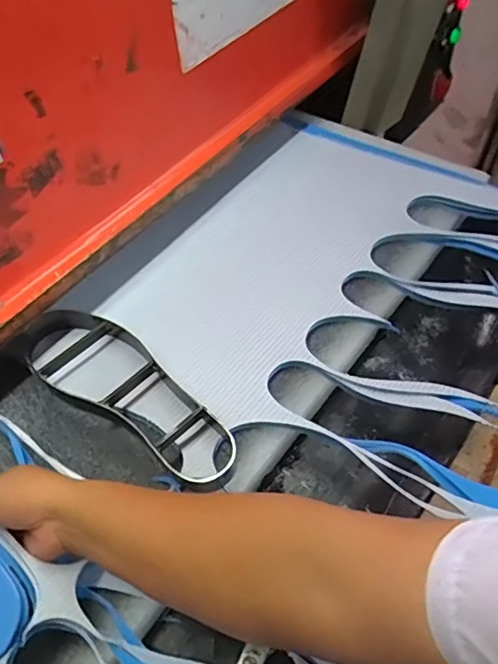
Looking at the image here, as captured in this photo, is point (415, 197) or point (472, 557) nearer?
point (472, 557)

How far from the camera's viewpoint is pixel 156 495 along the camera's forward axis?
1.256ft

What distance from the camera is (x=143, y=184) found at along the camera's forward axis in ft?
2.076

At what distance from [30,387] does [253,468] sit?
26.4cm

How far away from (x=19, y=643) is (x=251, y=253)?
19.85 inches

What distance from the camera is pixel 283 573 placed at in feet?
1.030

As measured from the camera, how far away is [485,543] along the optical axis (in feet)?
0.813

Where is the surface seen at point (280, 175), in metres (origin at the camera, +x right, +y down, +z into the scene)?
(0.045, -0.221, 0.771)

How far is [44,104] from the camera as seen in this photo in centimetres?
48.8

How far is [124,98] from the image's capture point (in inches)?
22.32

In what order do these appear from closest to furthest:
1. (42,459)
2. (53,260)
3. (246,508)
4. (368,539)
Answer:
(368,539), (246,508), (42,459), (53,260)

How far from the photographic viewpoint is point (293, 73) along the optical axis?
78.5cm

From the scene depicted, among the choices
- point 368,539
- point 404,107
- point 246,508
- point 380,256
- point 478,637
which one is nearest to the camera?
point 478,637

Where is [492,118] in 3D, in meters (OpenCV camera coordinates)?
(0.723, -0.628, 1.608)

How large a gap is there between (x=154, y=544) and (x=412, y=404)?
284 mm

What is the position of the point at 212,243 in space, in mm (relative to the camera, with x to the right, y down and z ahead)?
(-48, -116, 714)

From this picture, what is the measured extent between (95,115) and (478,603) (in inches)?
20.45

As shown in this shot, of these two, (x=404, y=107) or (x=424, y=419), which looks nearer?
(x=424, y=419)

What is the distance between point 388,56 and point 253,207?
0.344 metres

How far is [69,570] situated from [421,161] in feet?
2.209

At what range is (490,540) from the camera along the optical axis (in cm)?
24.8

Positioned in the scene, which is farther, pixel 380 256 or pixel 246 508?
pixel 380 256

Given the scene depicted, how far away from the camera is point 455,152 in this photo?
1.785 metres
